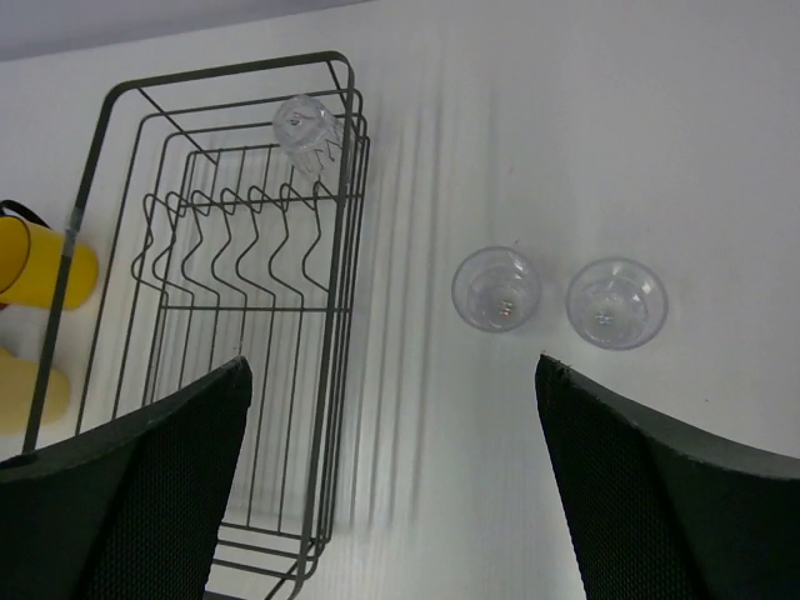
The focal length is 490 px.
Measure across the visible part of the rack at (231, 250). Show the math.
Real size ~ 25.2 cm
Opposite edges: (54, 302), (349, 331)
Size in pixels = sqrt((349 - 54)**2 + (331 - 302)**2) = 296 px
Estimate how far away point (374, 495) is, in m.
0.41
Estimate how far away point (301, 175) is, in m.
0.49
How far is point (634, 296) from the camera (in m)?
0.38
